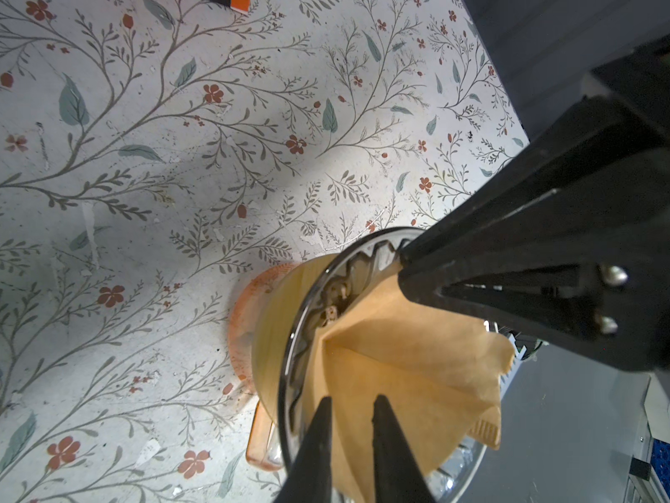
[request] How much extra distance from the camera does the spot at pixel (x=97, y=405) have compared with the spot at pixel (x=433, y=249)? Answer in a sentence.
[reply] Depth difference is 7.9 centimetres.
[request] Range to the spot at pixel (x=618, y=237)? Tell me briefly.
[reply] 5.8 centimetres from the camera.
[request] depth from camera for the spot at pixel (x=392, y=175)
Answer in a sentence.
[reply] That's 31.8 centimetres.
